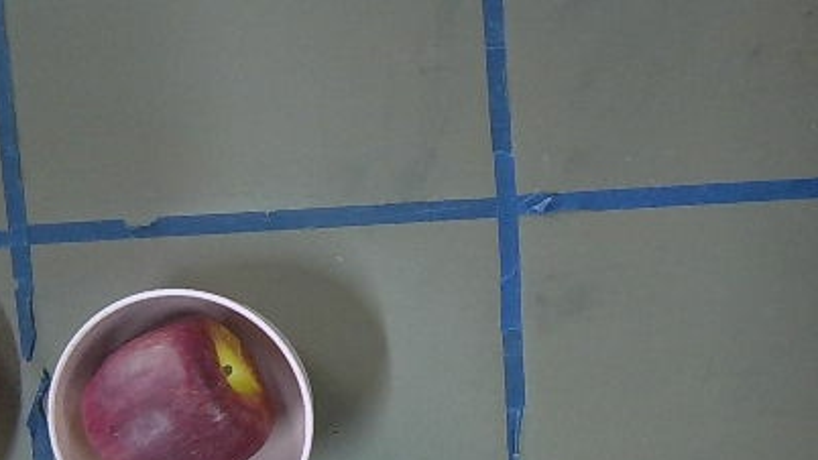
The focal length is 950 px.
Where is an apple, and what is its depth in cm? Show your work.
Position in the image: (178, 408)
Opposite edges: (93, 448), (255, 367)
Span in pixels = √((255 - 93)² + (448 - 367)²) = 181 px
True span ≈ 7.7 cm
Depth = focal length · true span / span in pixels = 950 · 7.7 / 181 = 40.4 cm
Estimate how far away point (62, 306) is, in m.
0.473
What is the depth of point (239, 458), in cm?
42.5
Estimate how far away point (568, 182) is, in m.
0.460
